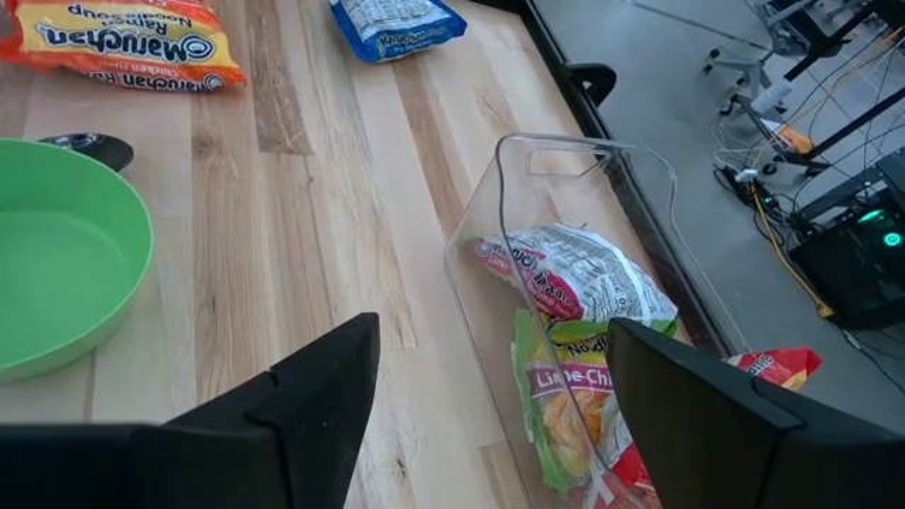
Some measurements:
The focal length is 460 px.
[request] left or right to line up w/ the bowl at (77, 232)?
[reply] left
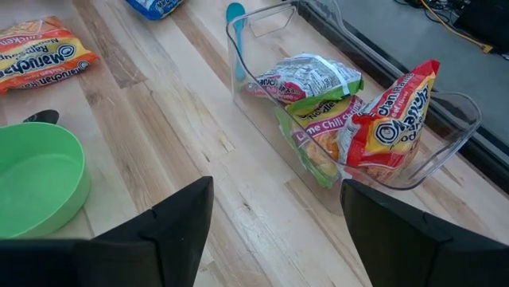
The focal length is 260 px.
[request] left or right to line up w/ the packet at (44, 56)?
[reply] left
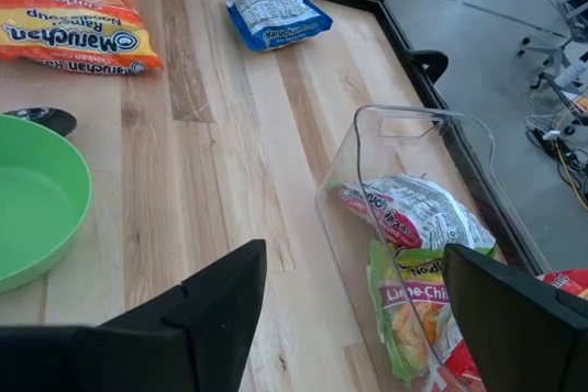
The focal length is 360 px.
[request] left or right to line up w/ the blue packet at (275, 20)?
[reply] left
